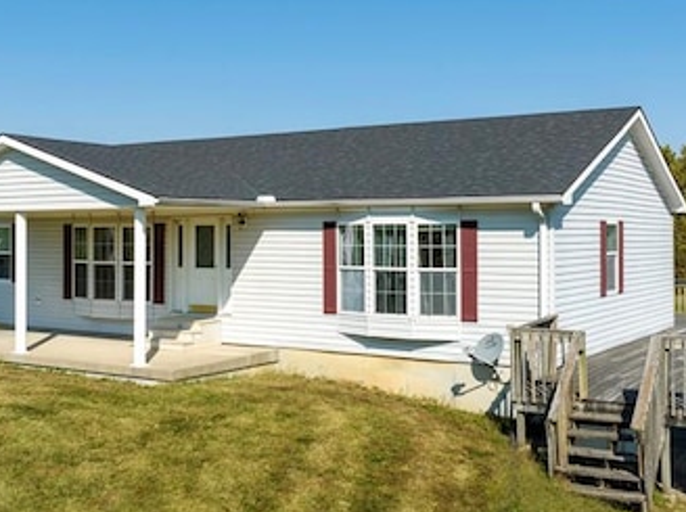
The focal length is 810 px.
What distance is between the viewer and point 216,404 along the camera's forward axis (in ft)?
40.6

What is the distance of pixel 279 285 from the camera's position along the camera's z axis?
15.4 metres

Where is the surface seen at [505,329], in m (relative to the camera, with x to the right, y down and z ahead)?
(2.63, 1.19, 13.38)

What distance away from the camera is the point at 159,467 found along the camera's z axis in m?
9.76

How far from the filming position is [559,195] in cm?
1254

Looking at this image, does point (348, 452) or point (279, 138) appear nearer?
point (348, 452)

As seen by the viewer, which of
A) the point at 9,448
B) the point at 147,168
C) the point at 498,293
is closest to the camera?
the point at 9,448

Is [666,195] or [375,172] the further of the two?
[666,195]

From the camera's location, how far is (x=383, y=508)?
30.7 ft

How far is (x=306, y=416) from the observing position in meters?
12.1

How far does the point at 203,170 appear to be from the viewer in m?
17.4

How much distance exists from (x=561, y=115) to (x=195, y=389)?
9282 millimetres

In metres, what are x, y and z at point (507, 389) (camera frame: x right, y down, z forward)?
(2.60, 2.12, 13.09)

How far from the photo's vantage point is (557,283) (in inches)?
527

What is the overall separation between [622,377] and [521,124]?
19.9 feet

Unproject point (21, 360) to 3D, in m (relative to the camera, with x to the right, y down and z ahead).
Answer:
(-5.95, 1.93, 14.75)

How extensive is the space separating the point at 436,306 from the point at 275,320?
3.37 m

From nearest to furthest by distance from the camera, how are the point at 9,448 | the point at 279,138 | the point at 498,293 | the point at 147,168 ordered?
the point at 9,448, the point at 498,293, the point at 147,168, the point at 279,138

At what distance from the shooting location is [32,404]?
1195 centimetres

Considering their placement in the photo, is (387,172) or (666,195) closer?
(387,172)

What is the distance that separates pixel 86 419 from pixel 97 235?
6.88 meters

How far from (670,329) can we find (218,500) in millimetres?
13722

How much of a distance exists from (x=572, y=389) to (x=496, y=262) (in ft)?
9.38
